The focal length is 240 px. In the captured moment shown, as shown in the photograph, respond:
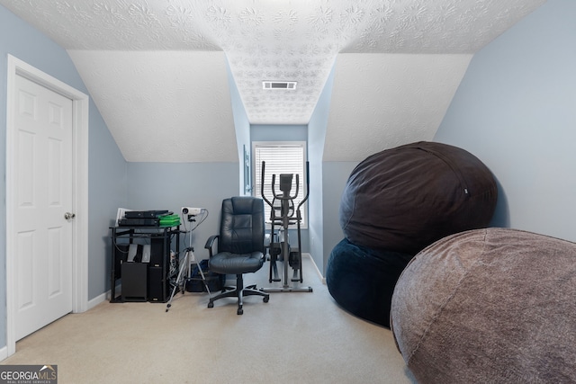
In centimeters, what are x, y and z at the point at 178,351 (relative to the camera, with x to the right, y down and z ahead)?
(-81, 118, 180)

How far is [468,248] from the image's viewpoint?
3.85ft

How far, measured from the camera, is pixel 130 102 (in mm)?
2713

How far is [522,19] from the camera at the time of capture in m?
1.91

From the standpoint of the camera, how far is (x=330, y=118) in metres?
2.85

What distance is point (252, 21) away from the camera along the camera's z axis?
197 cm

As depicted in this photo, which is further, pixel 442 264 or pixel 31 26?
pixel 31 26

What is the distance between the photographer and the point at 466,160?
6.76 feet

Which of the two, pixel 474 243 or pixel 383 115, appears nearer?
pixel 474 243

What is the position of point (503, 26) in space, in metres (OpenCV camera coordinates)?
(1.78, -1.37, 2.01)

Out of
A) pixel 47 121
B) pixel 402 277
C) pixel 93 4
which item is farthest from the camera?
pixel 47 121

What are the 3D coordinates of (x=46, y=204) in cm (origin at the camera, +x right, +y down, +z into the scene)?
(-215, 11, 216)

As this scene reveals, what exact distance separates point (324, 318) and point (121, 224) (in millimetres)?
2379

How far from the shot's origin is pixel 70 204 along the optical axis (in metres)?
2.42

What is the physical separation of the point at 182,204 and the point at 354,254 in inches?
89.4

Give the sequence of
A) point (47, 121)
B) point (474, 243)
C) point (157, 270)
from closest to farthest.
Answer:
point (474, 243) → point (47, 121) → point (157, 270)

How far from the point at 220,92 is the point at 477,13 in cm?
236

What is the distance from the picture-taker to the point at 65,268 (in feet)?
7.75

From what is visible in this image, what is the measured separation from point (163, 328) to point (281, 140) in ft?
11.3

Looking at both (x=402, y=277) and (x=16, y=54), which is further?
(x=16, y=54)

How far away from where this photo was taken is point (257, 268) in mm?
2463

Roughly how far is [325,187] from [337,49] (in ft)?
5.11

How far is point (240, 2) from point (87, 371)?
2.75 meters
